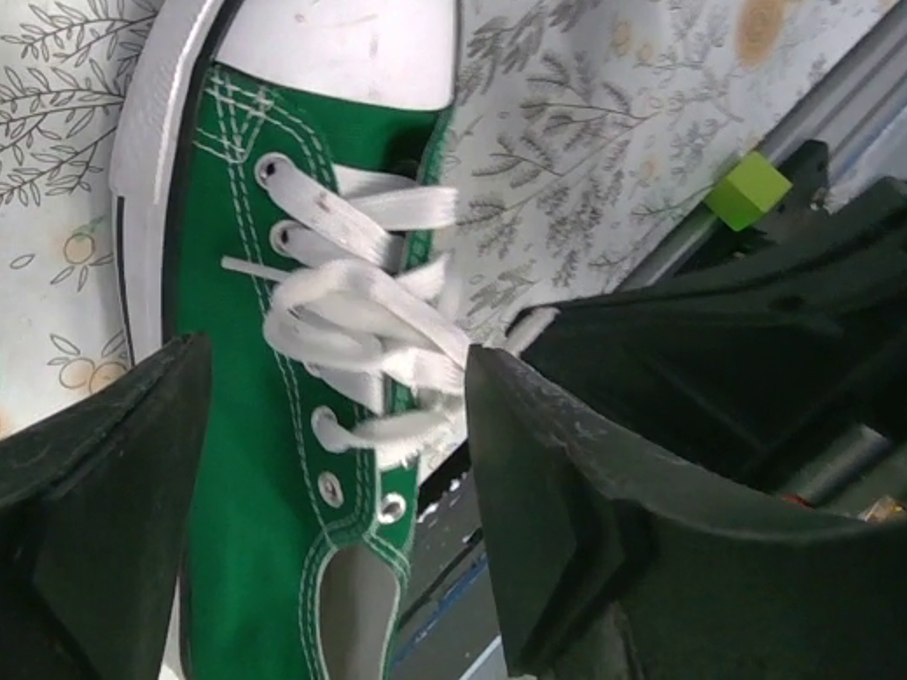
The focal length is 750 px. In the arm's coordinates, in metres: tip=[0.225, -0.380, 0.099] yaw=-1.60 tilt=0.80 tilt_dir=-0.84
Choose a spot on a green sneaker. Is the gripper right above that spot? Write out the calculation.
Green sneaker: at (289, 98)
Going straight down, the gripper lands at: (211, 279)
Offset right in the picture ≈ 0.018 m
Offset up in the picture ≈ 0.046 m
Picture right, in the arm's axes = (cos(yaw), sin(yaw)) = (cos(-1.60), sin(-1.60)) = (-0.029, -1.000)
Picture up, in the arm's axes = (-sin(yaw), cos(yaw)) = (1.000, -0.029)
Move = offset right * picture right + offset up * picture up = 0.018 * (-0.029, -1.000) + 0.046 * (1.000, -0.029) = (0.045, -0.019) m
Goal = tip + move = (0.225, -0.380) + (0.045, -0.019) = (0.270, -0.399) m
Length of the move = sqrt(0.045^2 + (-0.019)^2) = 0.049 m
Lined up (within 0.02 m)? 0.049 >= 0.02, so no
